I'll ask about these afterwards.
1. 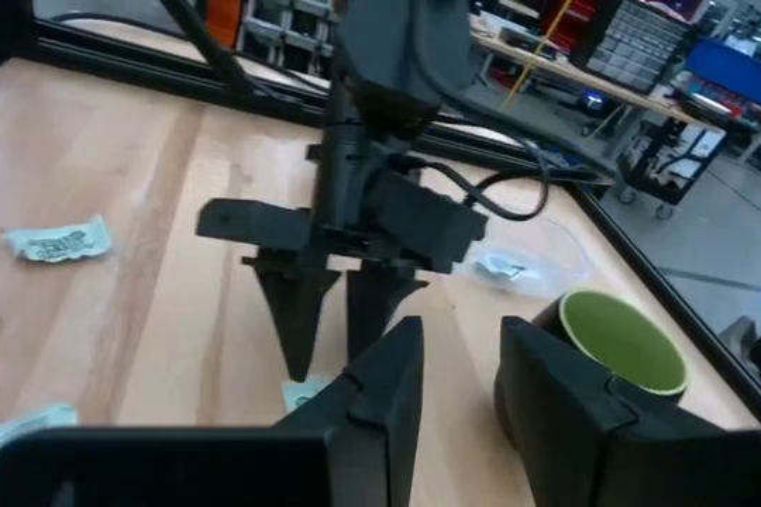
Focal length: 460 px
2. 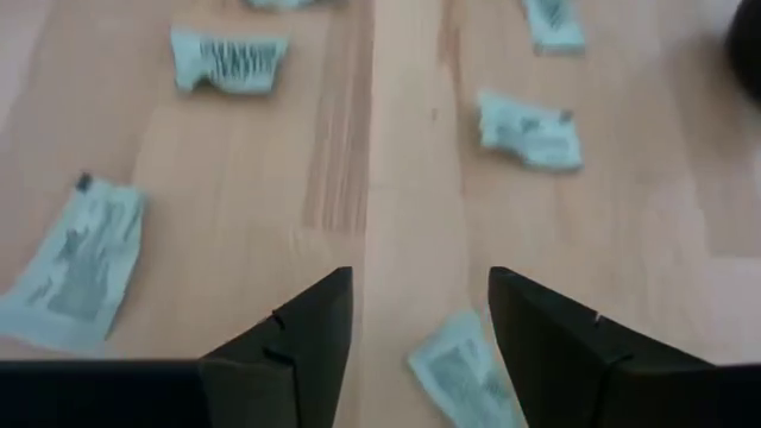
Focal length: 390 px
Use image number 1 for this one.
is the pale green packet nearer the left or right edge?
left

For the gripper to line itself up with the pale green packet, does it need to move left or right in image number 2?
left

